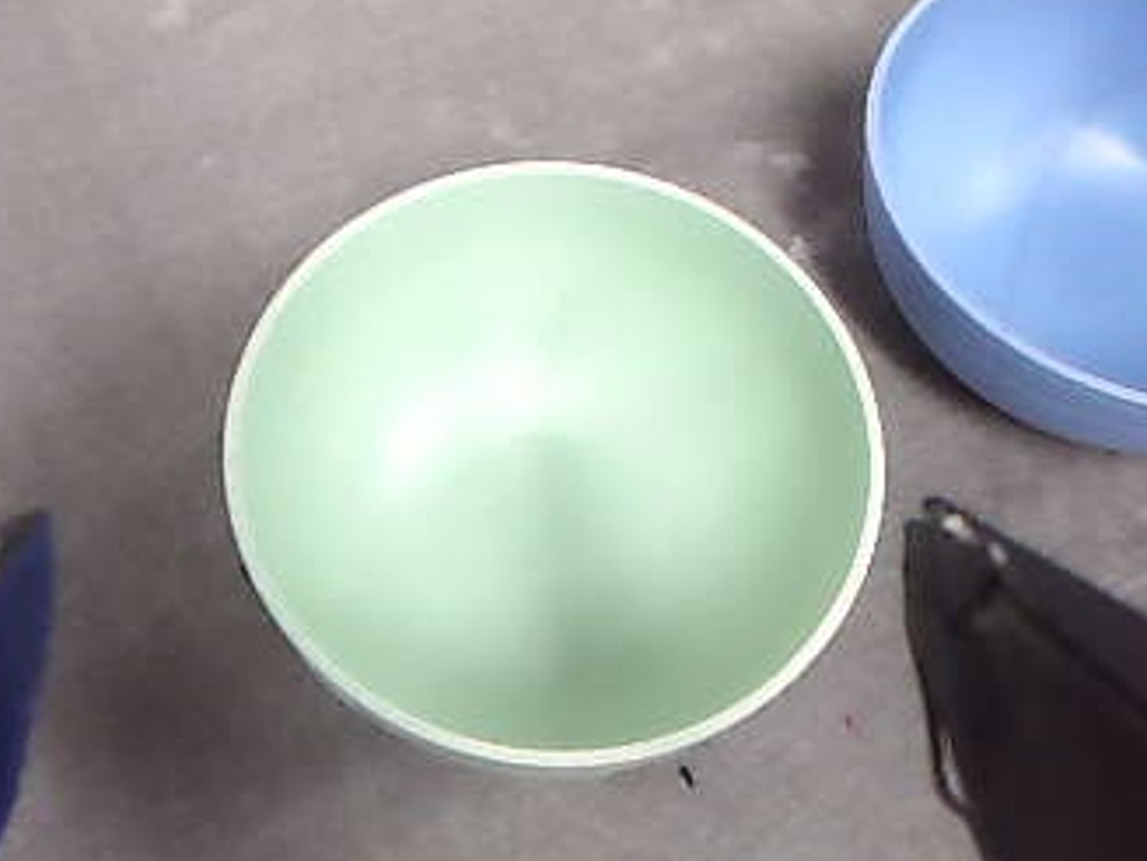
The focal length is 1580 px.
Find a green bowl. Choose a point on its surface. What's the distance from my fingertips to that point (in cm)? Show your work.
Where the fingertips would meet: pixel (480, 557), depth ≈ 13.3 cm
Green bowl: pixel (550, 435), depth ≈ 43.4 cm
Forward = object depth − fingertip depth = 43.4 − 13.3 = 30.1 cm
Right of the fingertips ≈ 1.9 cm
Down from the fingertips ≈ 2.8 cm
Total distance = √(forward² + right² + down²) = √(30.1² + 1.9² + 2.8²) = 30.3 cm
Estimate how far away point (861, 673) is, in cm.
9.9
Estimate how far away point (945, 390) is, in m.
0.449
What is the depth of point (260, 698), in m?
0.405
